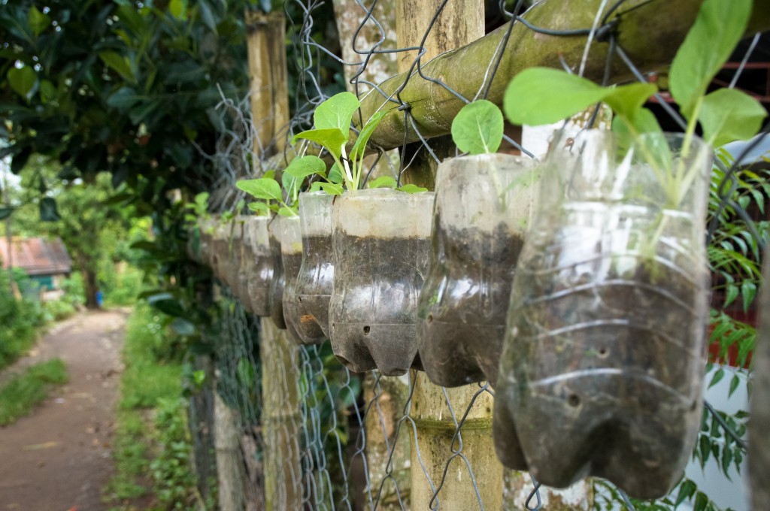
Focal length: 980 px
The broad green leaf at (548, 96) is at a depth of 46 cm.
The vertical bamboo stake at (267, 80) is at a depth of 172 cm.
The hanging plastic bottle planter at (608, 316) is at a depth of 46 cm.
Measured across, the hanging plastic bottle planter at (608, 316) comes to 9 cm.
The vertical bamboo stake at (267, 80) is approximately 6 cm in width.
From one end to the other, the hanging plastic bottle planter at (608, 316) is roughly 16 cm.
